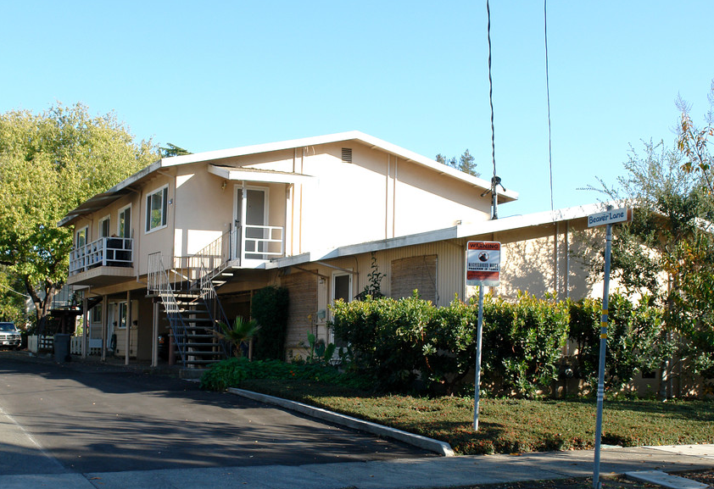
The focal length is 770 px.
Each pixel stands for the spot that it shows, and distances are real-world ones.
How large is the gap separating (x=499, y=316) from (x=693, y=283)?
14.0ft

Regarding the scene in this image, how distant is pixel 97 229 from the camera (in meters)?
31.8

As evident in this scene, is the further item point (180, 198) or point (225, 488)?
point (180, 198)

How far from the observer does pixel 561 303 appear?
47.1 feet

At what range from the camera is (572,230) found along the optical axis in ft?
55.1

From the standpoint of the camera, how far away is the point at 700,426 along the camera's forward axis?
40.1 ft

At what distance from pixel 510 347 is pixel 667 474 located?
5.15 metres

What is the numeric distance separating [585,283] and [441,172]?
9282 millimetres

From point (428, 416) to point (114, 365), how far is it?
1738 centimetres

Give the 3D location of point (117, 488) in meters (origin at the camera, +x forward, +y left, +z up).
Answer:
(8.03, 2.47, -2.52)

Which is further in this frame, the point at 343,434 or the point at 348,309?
the point at 348,309

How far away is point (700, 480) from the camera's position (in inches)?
349

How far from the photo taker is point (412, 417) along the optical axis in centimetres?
1187

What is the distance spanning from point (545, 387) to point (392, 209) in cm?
1042

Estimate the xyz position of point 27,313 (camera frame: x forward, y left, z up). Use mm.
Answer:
(63986, 26757, -5674)

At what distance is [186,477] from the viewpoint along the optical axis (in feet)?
28.2

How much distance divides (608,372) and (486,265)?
207 inches

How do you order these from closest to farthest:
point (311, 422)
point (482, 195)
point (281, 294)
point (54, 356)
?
point (311, 422) < point (281, 294) < point (482, 195) < point (54, 356)

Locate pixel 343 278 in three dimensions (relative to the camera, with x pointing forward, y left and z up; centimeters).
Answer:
(1996, 36, -88)

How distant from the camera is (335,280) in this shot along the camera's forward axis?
66.0 feet

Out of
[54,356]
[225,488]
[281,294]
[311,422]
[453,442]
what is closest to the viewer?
[225,488]

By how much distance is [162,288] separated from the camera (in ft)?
72.9

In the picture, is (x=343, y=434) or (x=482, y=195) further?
(x=482, y=195)
